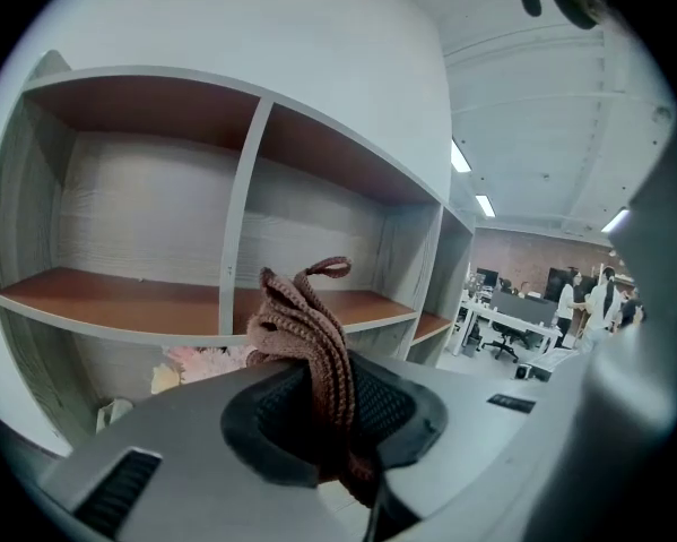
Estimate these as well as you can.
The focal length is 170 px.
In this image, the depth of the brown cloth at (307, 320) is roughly 9.1 cm.
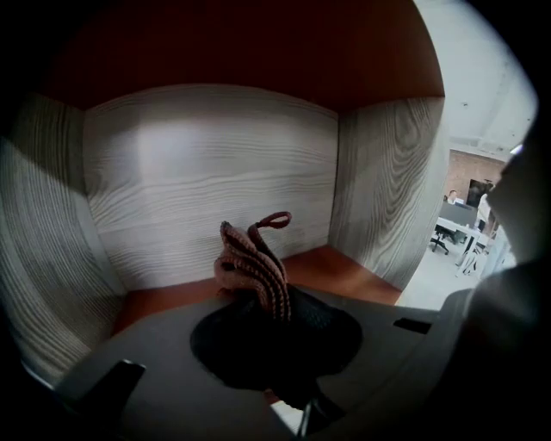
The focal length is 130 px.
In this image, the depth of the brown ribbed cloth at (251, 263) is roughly 8.7 cm.
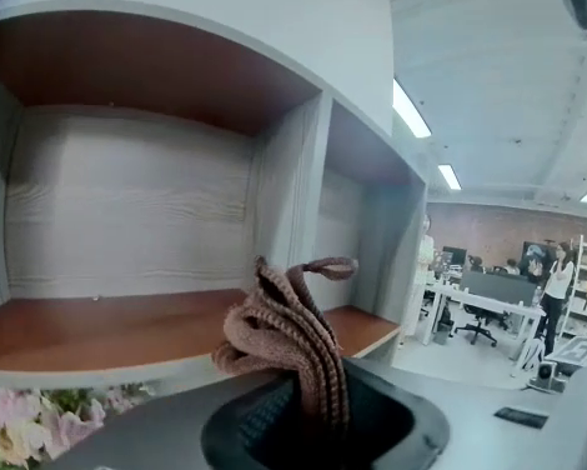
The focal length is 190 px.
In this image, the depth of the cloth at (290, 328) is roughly 7.9 cm.
